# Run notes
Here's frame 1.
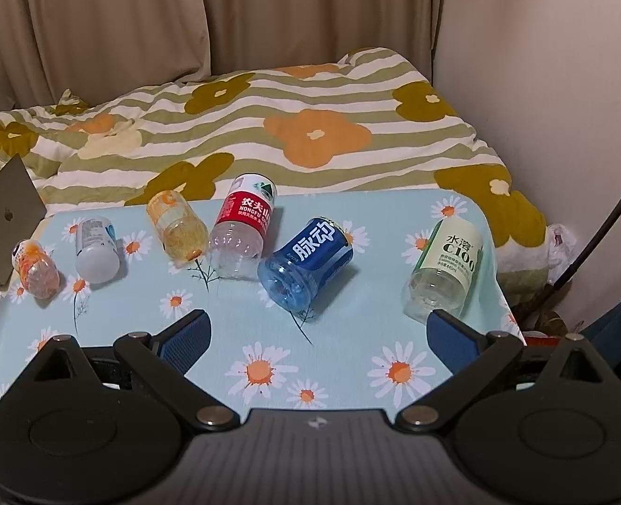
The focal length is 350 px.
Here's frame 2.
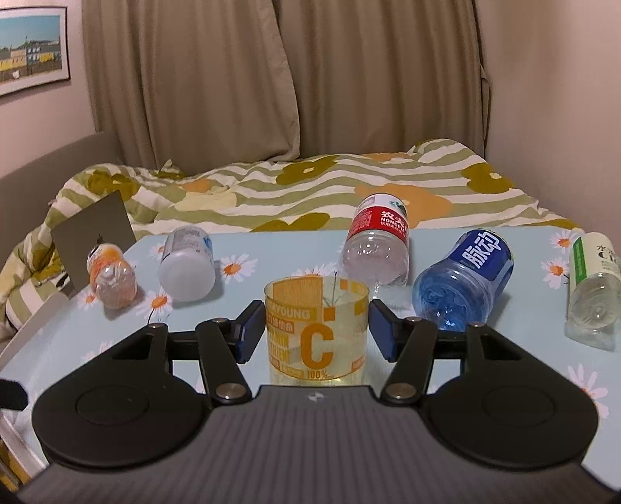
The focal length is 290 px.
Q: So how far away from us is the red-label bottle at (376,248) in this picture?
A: 23.7 cm
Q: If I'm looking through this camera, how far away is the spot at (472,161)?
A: 100.3 cm
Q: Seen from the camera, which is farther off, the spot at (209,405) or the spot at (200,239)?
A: The spot at (200,239)
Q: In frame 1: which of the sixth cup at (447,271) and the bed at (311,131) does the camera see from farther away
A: The bed
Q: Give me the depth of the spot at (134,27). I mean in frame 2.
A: 106.7 cm
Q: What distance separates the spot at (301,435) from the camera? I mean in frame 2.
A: 4.4 cm
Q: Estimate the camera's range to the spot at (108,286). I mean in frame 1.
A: 39.9 cm
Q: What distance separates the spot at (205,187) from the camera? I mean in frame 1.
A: 77.4 cm
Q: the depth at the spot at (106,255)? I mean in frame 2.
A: 28.1 cm
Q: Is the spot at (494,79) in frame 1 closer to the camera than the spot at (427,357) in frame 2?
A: No
